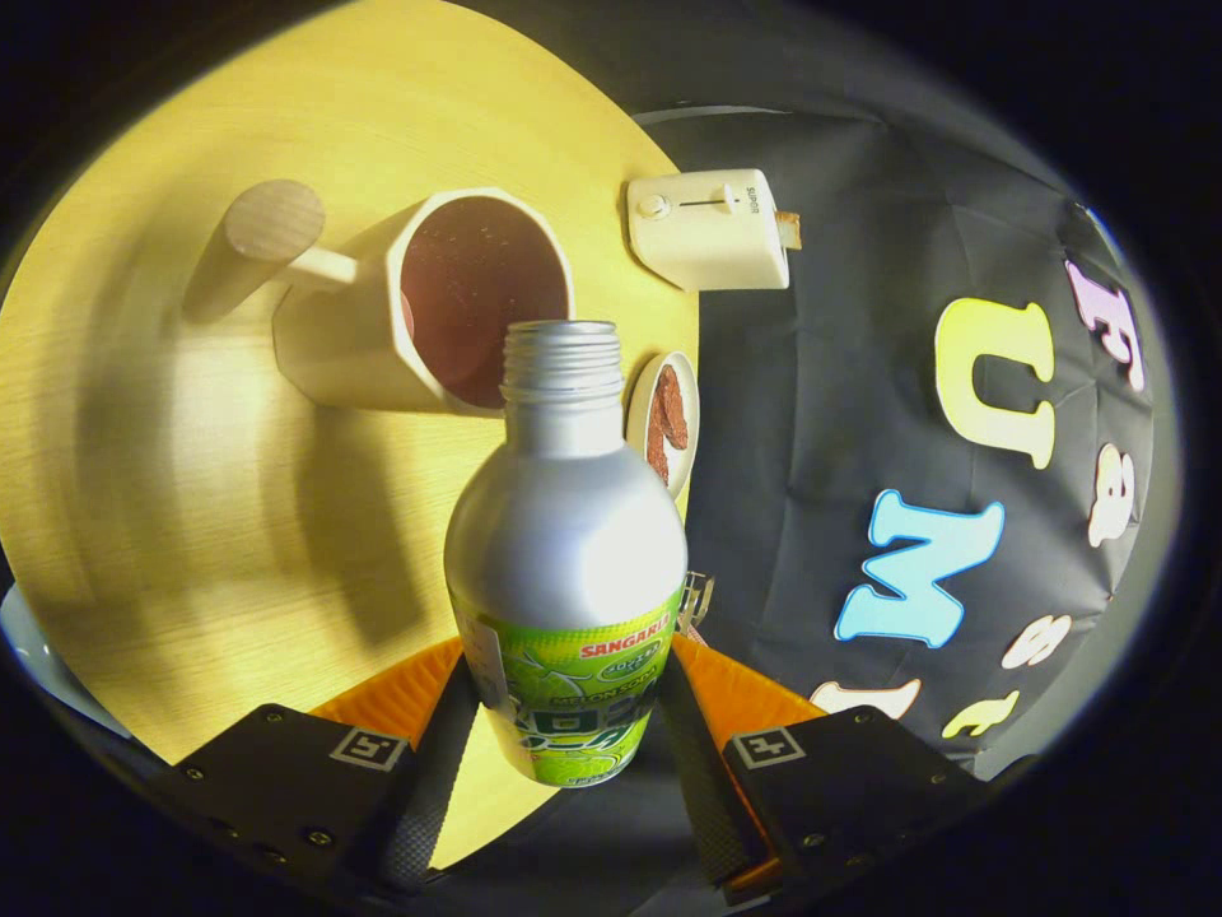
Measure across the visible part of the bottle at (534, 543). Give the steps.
Physical size ≈ 5.7 cm
Opposite edges: (448, 526), (684, 575)
Size in the image = √((684 − 448)² + (575 − 526)²) = 241 px
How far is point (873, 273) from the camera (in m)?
0.49
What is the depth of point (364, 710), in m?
0.09
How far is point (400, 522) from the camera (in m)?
0.21
